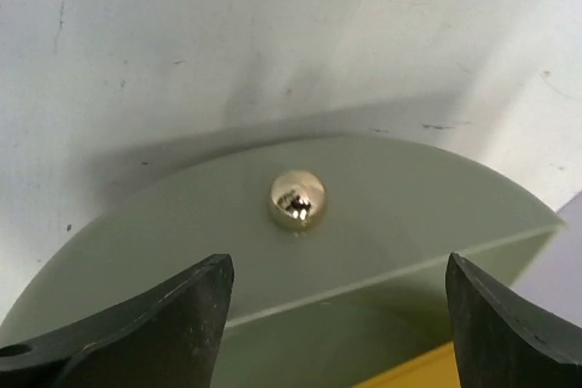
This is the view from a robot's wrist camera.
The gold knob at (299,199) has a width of 21 mm.
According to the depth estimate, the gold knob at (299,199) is 174 mm from the camera.
